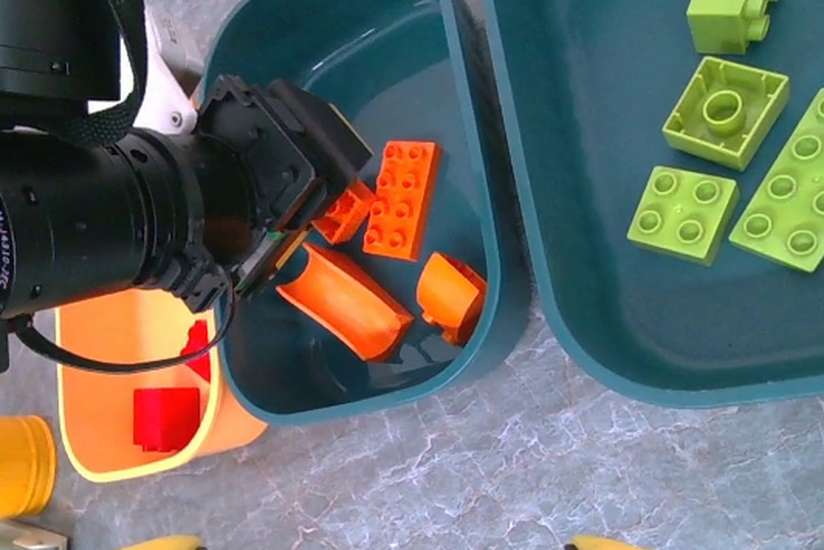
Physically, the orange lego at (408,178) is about 0.06 m in length.
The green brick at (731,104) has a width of 0.03 m.
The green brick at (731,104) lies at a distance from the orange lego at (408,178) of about 0.15 m.
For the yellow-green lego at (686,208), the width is 0.03 m.
